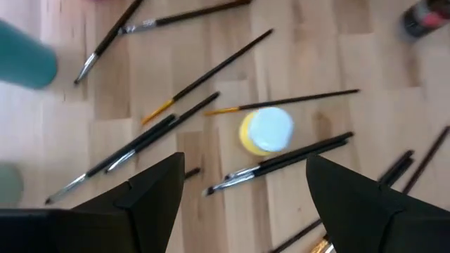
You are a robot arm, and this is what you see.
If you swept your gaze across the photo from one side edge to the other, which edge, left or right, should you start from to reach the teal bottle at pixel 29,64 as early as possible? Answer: left
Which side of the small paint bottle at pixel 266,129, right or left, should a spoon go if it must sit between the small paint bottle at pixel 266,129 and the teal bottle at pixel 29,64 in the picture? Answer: left
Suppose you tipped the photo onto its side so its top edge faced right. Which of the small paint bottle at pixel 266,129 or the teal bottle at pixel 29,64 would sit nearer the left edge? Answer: the small paint bottle
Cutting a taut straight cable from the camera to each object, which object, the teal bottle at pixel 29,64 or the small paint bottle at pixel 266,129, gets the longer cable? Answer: the teal bottle
